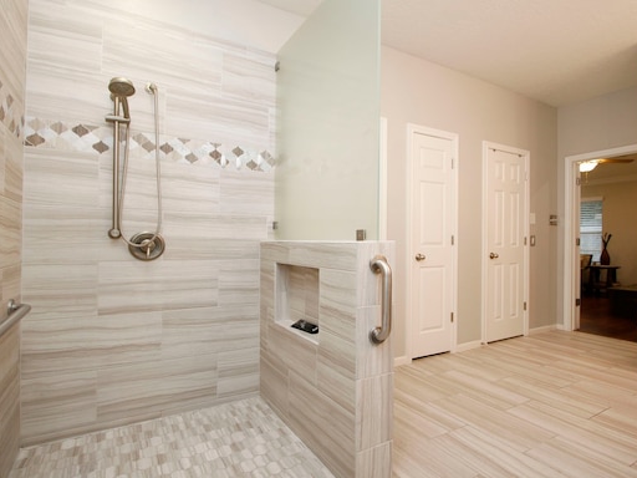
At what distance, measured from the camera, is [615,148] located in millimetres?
3559

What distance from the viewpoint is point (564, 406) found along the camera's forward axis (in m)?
2.11

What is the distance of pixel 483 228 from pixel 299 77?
8.11 ft

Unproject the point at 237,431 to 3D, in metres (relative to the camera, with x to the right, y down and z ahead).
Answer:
(-0.44, 1.04, 1.85)

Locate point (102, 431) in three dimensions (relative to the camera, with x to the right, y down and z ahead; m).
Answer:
(-1.16, 1.03, 1.87)

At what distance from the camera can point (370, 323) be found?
135 cm

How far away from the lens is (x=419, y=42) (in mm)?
2848

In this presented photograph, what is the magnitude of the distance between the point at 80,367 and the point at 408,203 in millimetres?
2534

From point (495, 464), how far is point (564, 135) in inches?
160

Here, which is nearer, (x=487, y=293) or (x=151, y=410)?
(x=151, y=410)

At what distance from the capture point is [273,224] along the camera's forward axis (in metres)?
2.33

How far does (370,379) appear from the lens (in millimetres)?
1354

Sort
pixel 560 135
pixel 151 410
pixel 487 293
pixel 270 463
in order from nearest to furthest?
pixel 270 463, pixel 151 410, pixel 487 293, pixel 560 135

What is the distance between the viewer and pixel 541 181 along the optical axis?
13.0ft

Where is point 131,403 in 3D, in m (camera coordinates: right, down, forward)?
(-1.04, 0.92, 1.93)

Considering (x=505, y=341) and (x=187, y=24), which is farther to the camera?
(x=505, y=341)

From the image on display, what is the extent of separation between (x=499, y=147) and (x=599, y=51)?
3.57ft

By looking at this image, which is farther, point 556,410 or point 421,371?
point 421,371

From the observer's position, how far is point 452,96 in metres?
3.27

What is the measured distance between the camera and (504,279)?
3629 millimetres

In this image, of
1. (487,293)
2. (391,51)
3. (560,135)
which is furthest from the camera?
(560,135)

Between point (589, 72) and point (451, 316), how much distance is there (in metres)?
2.74

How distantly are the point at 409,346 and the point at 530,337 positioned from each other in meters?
1.77
